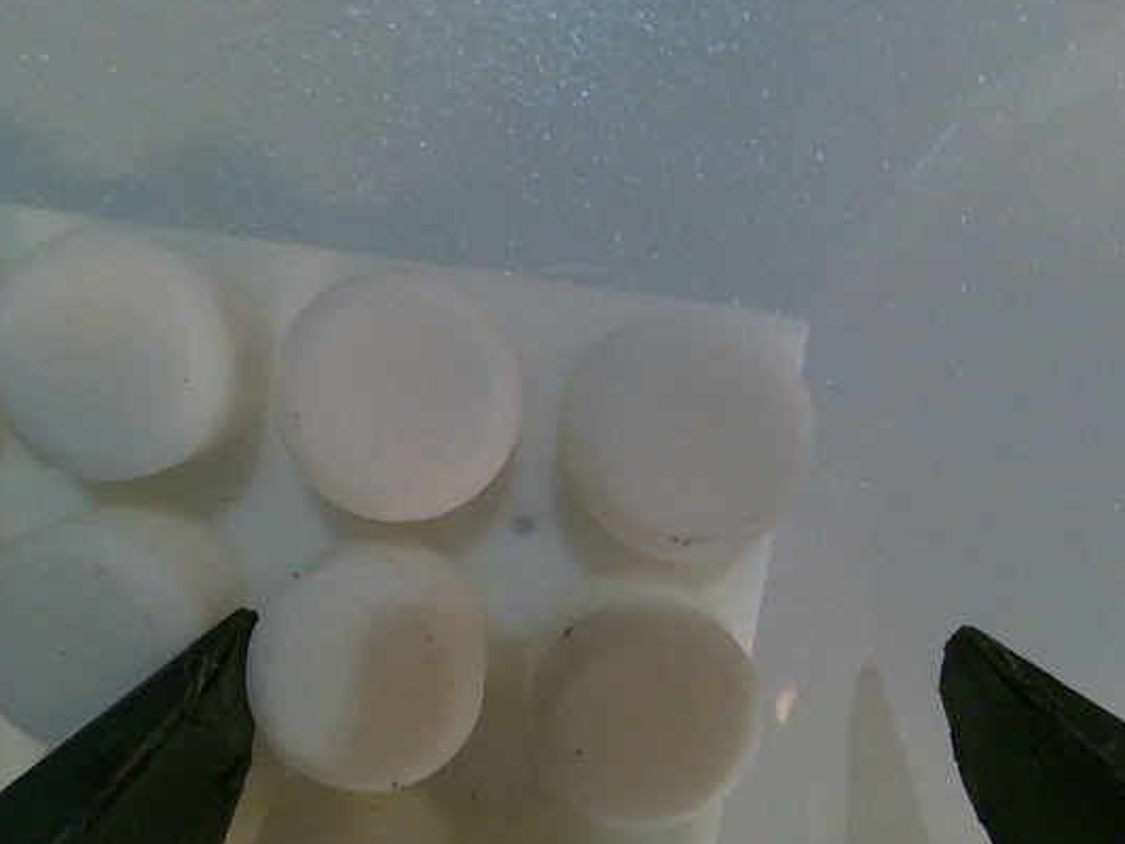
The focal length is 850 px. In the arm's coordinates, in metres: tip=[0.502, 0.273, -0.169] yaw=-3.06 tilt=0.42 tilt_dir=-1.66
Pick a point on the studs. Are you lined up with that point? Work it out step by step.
Studs: pixel (396, 400)
Where the gripper would land: (588, 659)
Offset right in the picture ≈ -0.023 m
Offset up in the picture ≈ 0.030 m
Picture right, in the arm's axes = (cos(yaw), sin(yaw)) = (cos(-3.06), sin(-3.06)) = (-0.997, -0.082)
Picture up, in the arm's axes = (-sin(yaw), cos(yaw)) = (0.082, -0.997)
Move = offset right · picture right + offset up · picture up = -0.023 · (-0.997, -0.082) + 0.030 · (0.082, -0.997) = (0.025, -0.028) m
New position = tip + move = (0.502, 0.273) + (0.025, -0.028) = (0.527, 0.245) m
Distance to move = √(0.025² + (-0.028)²) = 0.038 m
Lined up (within 0.02 m)? 0.038 ≥ 0.02, so no
